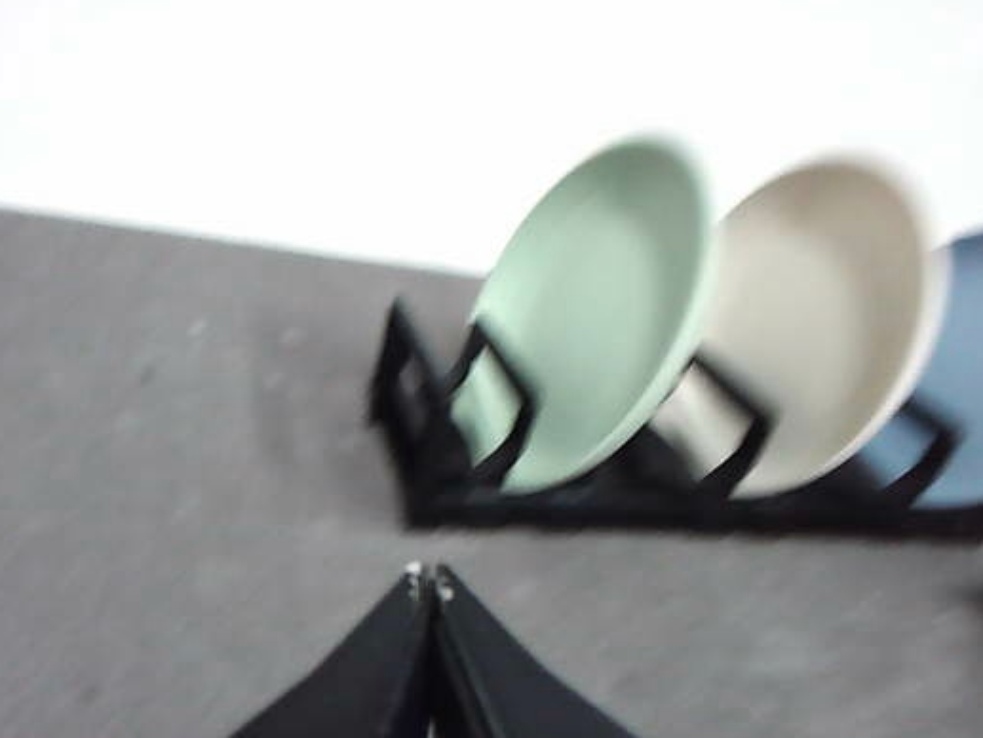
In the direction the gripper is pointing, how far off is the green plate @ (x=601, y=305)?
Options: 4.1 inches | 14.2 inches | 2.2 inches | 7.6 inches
14.2 inches
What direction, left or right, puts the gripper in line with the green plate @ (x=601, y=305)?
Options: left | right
right
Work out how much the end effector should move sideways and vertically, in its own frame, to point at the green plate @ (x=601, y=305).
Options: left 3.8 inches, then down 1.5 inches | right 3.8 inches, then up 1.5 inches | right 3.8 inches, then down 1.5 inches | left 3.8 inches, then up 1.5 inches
right 3.8 inches, then down 1.5 inches
